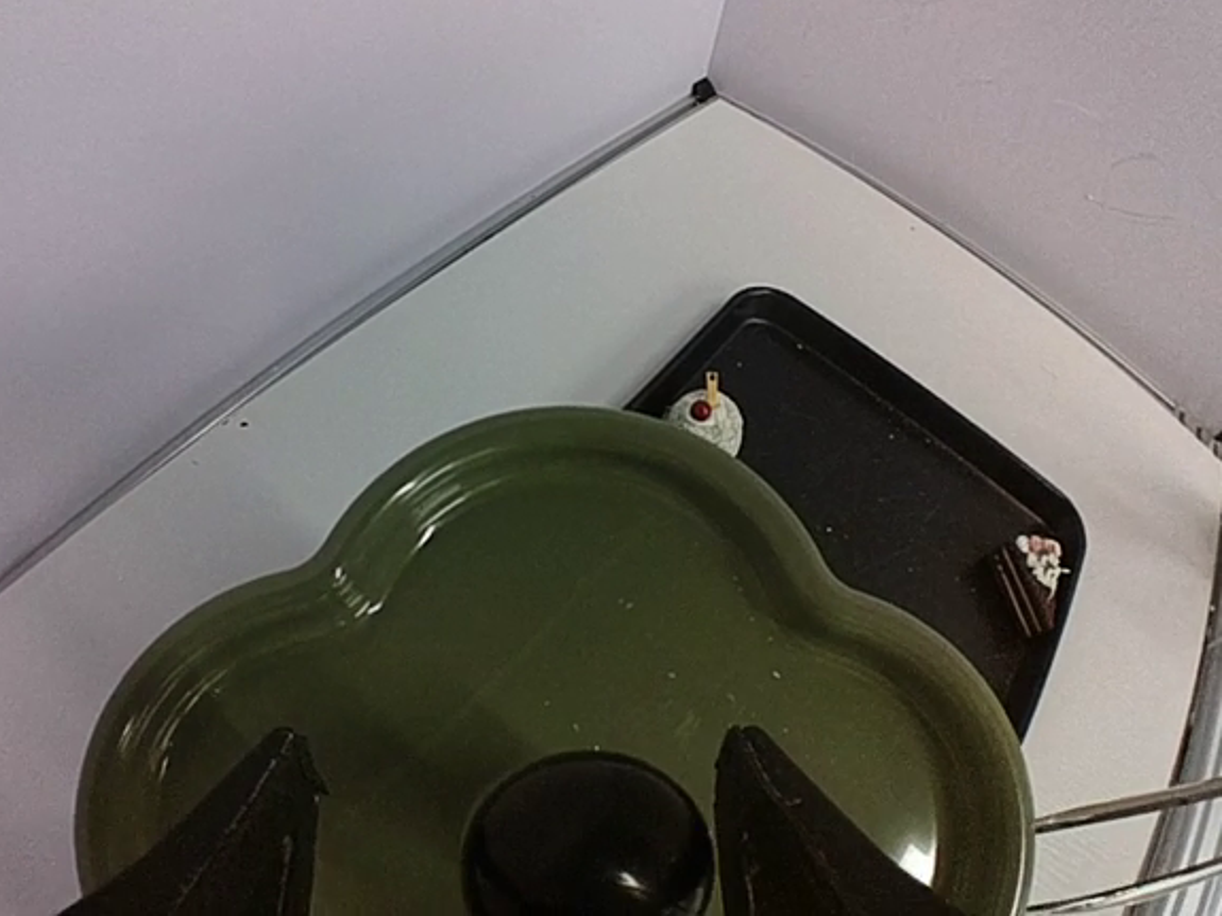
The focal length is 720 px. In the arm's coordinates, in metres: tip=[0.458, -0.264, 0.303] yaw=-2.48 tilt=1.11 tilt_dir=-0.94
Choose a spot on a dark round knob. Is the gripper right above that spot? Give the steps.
Dark round knob: pixel (587, 832)
Going straight down, the gripper lands at: (480, 847)
Error right in the image ≈ 0.005 m
Error up in the image ≈ -0.011 m (measured in the arm's xy plane; from this camera angle, the point appears above the landing spot)
Image right, in the arm's axes = (cos(yaw), sin(yaw)) = (cos(-2.48), sin(-2.48)) = (-0.789, -0.614)
Image up, in the arm's axes = (-sin(yaw), cos(yaw)) = (0.614, -0.789)
Move = error right · image right + error up · image up = 0.005 · (-0.789, -0.614) + (-0.011) · (0.614, -0.789) = (-0.011, 0.006) m
Target = tip + move = (0.458, -0.264) + (-0.011, 0.006) = (0.447, -0.258) m
Distance to move = √((-0.011)² + 0.006²) = 0.013 m
Lined up (within 0.02 m)? 0.013 < 0.02, so yes
